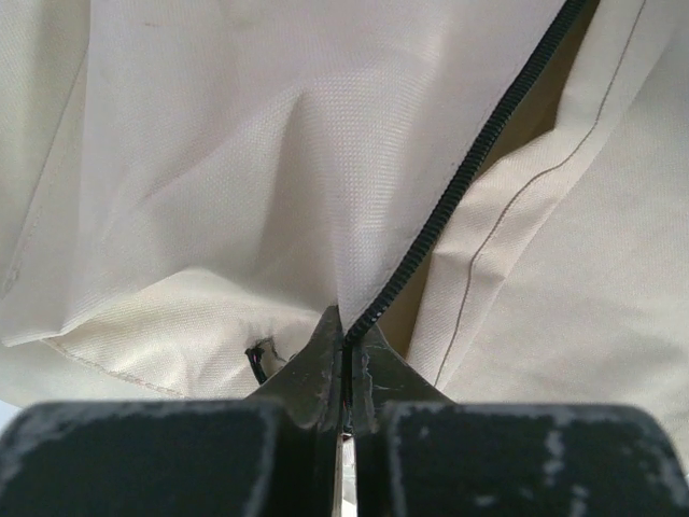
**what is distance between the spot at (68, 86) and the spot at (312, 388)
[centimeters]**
About 20.5 cm, straight-line.

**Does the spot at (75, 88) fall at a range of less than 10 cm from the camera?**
nope

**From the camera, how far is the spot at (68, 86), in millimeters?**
Maybe 215 mm.

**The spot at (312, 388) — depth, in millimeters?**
Looks like 84 mm.

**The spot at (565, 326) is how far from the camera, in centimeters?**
I'd estimate 27.5 cm.

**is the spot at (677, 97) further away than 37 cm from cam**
nope

